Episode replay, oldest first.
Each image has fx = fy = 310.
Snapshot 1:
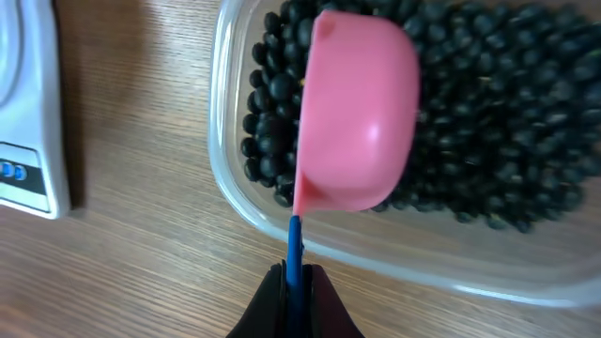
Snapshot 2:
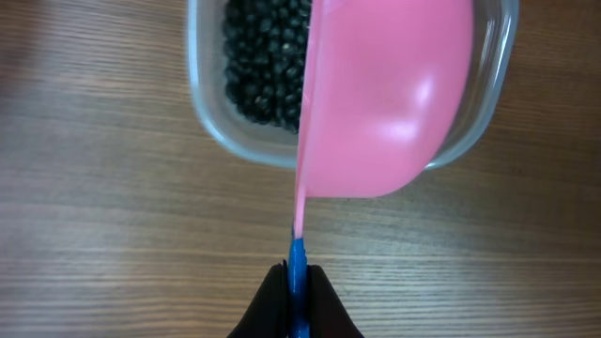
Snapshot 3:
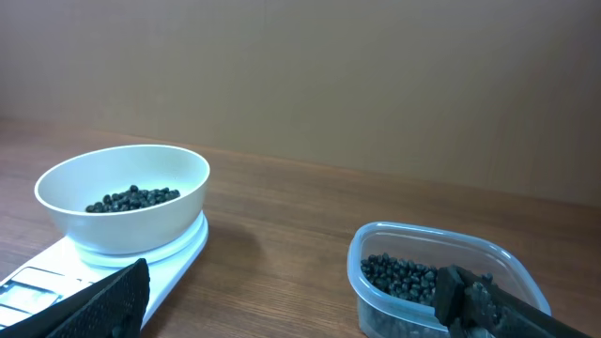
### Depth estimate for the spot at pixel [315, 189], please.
53.9 centimetres

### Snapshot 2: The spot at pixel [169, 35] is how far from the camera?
19.9 centimetres

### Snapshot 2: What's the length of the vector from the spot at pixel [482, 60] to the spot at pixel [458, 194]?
13.9 centimetres

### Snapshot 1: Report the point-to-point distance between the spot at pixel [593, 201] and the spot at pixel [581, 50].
8.5 centimetres

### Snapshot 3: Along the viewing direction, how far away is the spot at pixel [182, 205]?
30.0 centimetres

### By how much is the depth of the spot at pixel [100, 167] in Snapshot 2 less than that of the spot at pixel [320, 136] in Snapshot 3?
39.5 centimetres

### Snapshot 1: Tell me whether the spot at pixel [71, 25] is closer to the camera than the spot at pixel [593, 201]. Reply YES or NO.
NO

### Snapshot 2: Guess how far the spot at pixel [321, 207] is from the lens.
25.1 centimetres

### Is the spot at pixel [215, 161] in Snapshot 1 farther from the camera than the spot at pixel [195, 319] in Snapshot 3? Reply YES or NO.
NO

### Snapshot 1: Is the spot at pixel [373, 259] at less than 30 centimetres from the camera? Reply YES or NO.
YES

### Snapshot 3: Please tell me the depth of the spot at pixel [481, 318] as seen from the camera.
7.7 centimetres

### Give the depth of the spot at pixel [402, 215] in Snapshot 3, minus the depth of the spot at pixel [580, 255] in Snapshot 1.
32.5 centimetres

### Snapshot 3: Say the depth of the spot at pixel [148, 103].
67.3 centimetres

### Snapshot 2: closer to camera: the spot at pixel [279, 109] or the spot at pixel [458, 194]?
The spot at pixel [279, 109]

